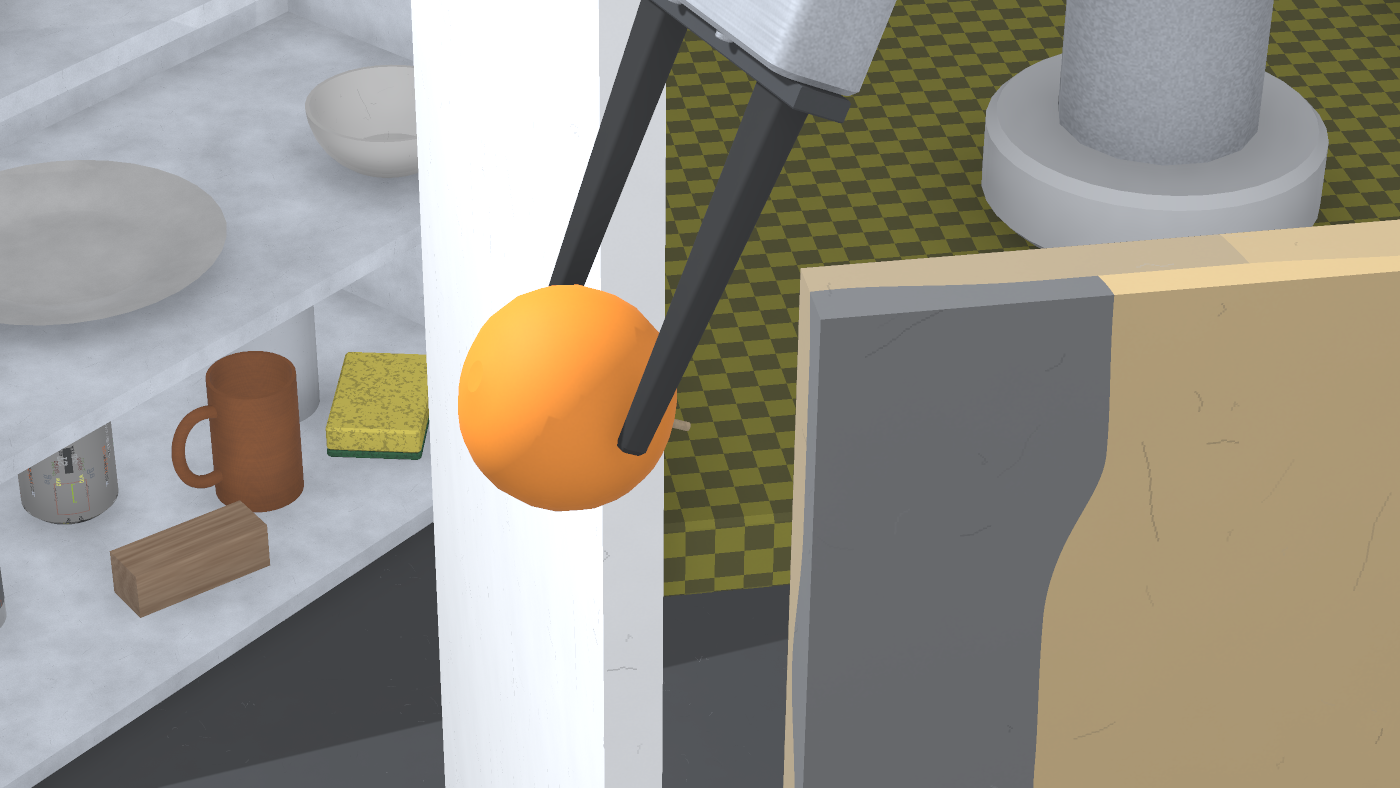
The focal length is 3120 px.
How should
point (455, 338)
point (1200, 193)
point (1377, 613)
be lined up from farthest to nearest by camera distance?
point (455, 338)
point (1200, 193)
point (1377, 613)

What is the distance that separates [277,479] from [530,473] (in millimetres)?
1529

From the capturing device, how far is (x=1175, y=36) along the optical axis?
1.13 m

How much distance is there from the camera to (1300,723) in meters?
0.70

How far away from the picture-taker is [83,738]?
211.1 cm

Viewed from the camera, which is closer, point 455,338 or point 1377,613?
point 1377,613

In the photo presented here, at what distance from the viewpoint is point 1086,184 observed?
1150mm

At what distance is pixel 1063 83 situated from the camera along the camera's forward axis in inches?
46.40

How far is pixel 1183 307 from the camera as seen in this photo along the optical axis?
24.74 inches

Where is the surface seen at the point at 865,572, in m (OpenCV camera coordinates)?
(0.035, 0.037, 0.651)

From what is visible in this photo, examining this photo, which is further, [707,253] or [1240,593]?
[707,253]

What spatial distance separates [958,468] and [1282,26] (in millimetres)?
746

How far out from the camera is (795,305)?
114.2 cm

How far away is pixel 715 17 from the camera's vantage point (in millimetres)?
791

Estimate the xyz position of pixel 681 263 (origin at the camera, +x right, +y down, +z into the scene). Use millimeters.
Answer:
(-7, -49, 1167)

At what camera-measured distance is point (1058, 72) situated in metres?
1.22

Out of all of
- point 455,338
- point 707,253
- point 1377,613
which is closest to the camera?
point 1377,613

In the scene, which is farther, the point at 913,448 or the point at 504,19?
the point at 504,19

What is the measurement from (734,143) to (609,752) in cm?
33.1

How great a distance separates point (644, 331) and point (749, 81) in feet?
1.58

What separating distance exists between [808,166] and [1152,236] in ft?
0.50

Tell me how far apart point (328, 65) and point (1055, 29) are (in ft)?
3.83

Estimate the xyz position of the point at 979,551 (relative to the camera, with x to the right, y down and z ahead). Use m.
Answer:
(0.059, 0.033, 0.653)
